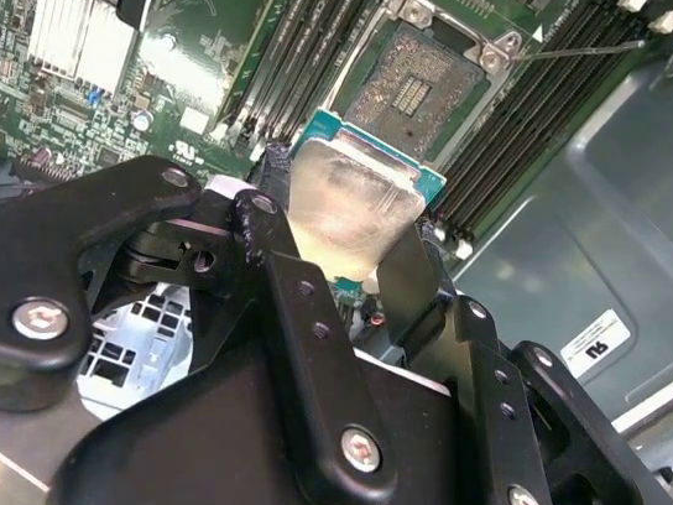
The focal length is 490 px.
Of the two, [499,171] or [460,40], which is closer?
[460,40]

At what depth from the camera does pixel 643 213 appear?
217 millimetres

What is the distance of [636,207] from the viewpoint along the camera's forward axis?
0.728ft

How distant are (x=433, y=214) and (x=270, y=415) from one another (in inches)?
9.49

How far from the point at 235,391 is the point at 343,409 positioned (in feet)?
0.050

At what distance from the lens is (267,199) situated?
11.6cm

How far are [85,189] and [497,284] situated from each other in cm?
24.4

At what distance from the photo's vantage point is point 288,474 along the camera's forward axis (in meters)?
0.062

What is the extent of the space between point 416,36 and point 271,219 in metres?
0.170

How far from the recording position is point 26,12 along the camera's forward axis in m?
0.226

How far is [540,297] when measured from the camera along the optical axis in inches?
9.88

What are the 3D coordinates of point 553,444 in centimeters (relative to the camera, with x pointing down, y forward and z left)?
(4.0, 10.5, -4.5)

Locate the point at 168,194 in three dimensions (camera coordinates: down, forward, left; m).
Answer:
(-0.011, 0.096, 0.033)

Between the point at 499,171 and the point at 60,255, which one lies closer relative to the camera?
the point at 60,255

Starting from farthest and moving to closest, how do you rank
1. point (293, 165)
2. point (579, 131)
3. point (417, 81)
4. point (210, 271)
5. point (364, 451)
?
point (579, 131)
point (417, 81)
point (293, 165)
point (210, 271)
point (364, 451)

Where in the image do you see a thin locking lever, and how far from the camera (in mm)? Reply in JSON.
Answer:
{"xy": [574, 52], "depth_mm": 242}

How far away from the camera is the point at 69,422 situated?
6.0cm

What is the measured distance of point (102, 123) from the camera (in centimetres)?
26.0
